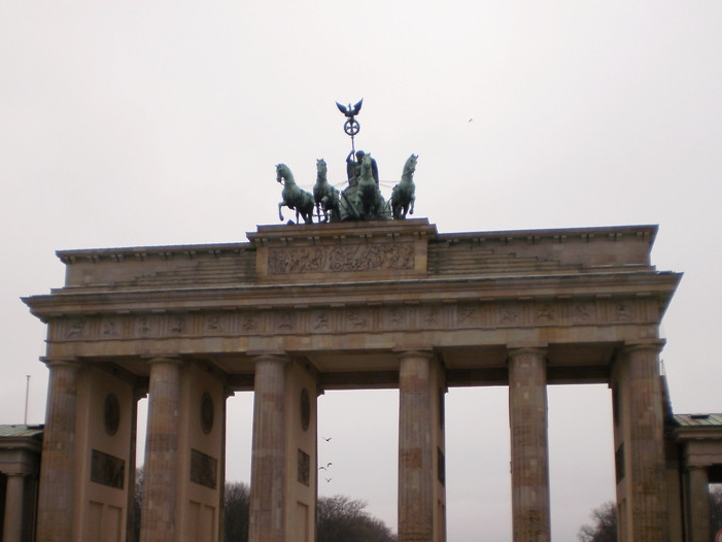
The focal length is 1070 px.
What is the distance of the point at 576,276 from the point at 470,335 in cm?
437

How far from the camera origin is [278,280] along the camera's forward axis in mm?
40825

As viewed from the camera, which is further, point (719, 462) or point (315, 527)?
point (315, 527)

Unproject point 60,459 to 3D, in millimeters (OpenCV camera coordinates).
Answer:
(-11277, 7049, 40431)

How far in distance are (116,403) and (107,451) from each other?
2227 mm

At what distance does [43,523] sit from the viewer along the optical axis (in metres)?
39.7

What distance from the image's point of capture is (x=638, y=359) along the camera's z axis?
125 feet

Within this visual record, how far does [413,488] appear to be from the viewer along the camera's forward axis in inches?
1508

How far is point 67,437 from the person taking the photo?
40804mm

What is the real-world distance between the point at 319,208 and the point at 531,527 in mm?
14634

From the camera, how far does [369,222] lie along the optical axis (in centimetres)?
4106

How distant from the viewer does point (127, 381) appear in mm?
45852

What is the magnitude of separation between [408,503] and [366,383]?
963 cm

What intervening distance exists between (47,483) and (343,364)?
12490 mm

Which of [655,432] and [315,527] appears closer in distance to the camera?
[655,432]

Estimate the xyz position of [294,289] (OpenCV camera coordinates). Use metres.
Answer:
(-2.48, 0.67, 39.79)

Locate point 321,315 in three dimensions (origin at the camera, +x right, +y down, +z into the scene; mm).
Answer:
(-1462, 1675, 40179)

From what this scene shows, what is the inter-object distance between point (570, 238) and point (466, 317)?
4965 millimetres

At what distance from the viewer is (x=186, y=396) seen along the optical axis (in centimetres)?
4187

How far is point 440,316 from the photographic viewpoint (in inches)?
1554
